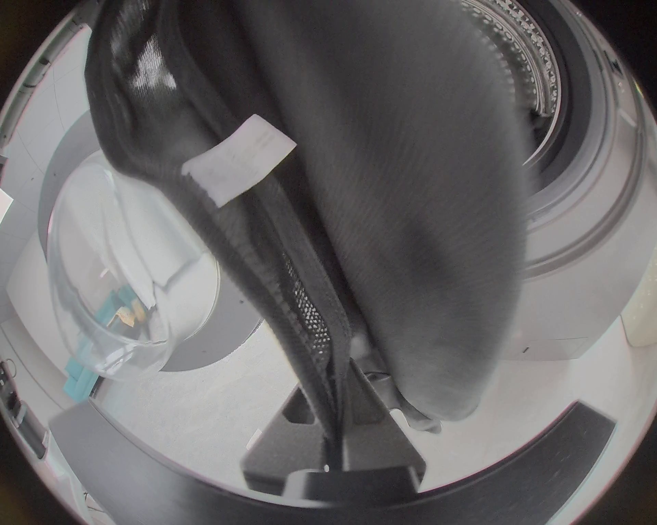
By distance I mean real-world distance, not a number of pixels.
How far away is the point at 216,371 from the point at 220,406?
0.17 meters

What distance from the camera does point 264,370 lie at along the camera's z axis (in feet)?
1.60

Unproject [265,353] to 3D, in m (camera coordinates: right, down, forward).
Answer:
(-0.216, 0.312, 0.543)

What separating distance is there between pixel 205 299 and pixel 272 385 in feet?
1.26

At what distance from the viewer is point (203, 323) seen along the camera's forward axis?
216 millimetres

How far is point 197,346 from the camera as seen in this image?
22.3 centimetres

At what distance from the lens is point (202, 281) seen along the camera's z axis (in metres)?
0.20

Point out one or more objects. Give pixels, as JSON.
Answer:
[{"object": "white label", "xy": [235, 166]}]

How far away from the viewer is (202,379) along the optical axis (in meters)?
0.55

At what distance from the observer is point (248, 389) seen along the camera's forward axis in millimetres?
449

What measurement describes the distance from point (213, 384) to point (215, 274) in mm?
617

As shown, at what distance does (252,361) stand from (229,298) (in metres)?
0.45

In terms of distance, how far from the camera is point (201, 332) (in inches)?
8.60

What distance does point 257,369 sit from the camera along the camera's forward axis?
499 mm

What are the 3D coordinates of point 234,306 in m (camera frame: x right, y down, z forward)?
(-0.133, 0.063, 0.229)

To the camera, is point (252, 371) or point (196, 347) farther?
point (252, 371)
